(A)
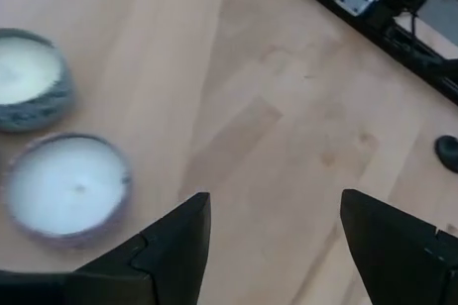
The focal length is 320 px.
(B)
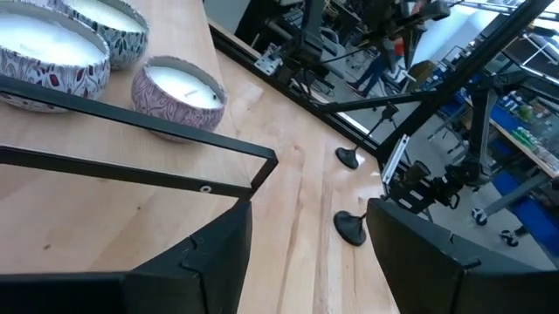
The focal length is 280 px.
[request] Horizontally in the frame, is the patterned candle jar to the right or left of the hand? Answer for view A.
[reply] left
